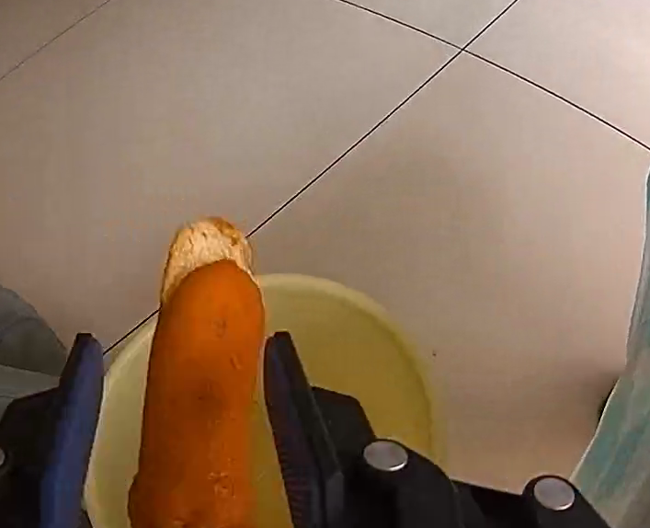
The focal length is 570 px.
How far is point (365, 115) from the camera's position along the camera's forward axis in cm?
78.1

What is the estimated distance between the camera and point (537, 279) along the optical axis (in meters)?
0.609

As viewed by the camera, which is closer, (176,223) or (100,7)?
(176,223)

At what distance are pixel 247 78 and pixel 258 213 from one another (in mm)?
282

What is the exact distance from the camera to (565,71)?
0.765 m

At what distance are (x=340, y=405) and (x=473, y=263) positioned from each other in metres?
0.556

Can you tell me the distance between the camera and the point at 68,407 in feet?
0.290

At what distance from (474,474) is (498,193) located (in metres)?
0.333

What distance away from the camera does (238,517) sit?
0.465 ft

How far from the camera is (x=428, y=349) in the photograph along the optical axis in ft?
1.931

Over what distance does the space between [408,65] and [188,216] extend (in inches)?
15.87

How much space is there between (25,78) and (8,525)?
3.918 ft

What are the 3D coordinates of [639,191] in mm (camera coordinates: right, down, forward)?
(410, -79, 640)

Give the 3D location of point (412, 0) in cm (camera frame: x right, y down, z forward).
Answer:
(17.3, -45.1, 91.4)

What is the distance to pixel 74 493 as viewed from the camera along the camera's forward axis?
0.258ft

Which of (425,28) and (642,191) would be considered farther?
(425,28)

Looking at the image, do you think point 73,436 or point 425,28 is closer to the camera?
point 73,436

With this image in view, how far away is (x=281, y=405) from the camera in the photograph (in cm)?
10.4

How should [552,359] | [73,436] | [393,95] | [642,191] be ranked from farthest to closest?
1. [393,95]
2. [642,191]
3. [552,359]
4. [73,436]

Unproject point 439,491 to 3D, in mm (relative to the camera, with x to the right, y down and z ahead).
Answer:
(18, 32, 76)

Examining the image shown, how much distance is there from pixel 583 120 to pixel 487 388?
0.402 m

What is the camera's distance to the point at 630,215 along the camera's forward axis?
625mm

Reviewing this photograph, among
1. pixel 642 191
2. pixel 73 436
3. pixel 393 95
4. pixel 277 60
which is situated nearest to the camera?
pixel 73 436
